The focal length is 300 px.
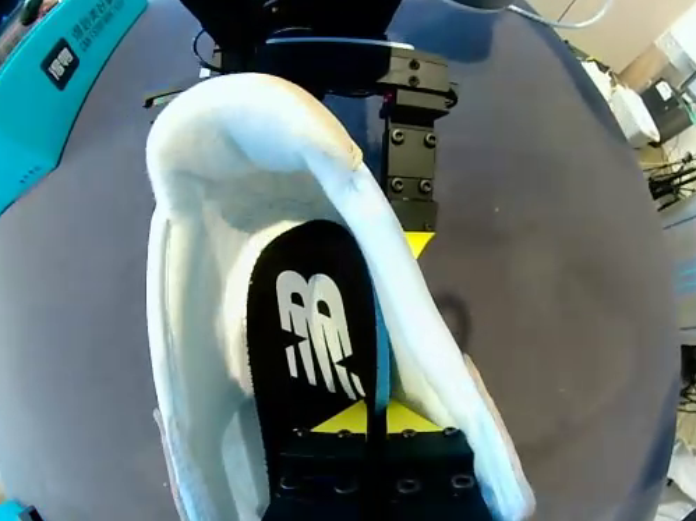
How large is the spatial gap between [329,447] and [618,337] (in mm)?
240

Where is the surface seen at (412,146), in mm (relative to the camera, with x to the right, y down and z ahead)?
(25, -46, 111)

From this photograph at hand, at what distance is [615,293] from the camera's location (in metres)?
0.165

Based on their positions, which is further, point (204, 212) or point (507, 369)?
point (507, 369)

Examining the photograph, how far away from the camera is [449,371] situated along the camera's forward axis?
0.072 meters

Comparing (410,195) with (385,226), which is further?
(410,195)

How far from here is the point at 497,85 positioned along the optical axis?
20.7 cm

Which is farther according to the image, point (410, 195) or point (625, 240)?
point (625, 240)

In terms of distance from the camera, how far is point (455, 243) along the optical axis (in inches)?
6.64

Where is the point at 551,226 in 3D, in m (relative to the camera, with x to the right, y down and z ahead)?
(0.145, -0.028, 0.175)

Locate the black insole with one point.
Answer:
(308, 337)

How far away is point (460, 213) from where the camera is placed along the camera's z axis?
0.173m

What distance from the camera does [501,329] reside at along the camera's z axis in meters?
0.157

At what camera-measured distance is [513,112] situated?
0.657 feet

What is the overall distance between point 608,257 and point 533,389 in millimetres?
134

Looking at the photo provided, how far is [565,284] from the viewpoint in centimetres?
16.5

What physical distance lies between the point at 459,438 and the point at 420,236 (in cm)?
7.8

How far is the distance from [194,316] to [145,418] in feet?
0.407
